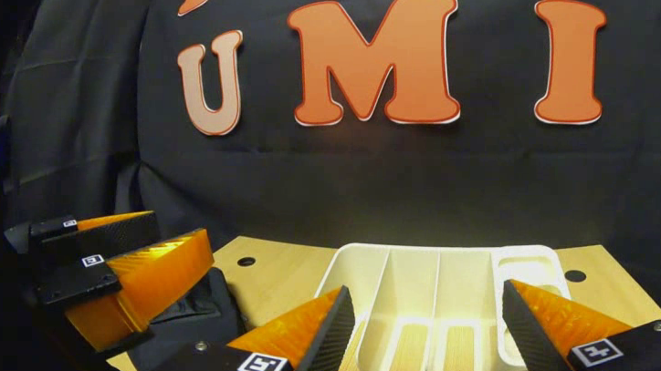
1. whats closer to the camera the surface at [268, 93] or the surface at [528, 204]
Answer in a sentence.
Measured from the camera, the closer of the surface at [268, 93] and the surface at [528, 204] is the surface at [528, 204].
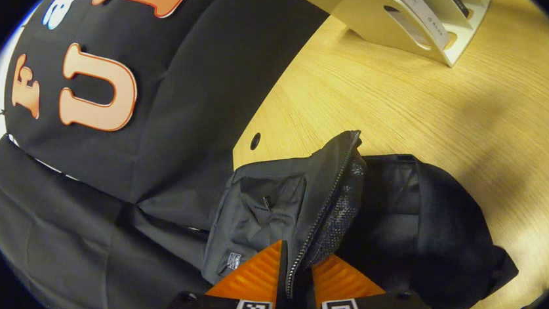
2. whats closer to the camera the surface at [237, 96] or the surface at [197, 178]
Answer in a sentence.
Measured from the camera, the closer of the surface at [237, 96] and the surface at [197, 178] is the surface at [237, 96].
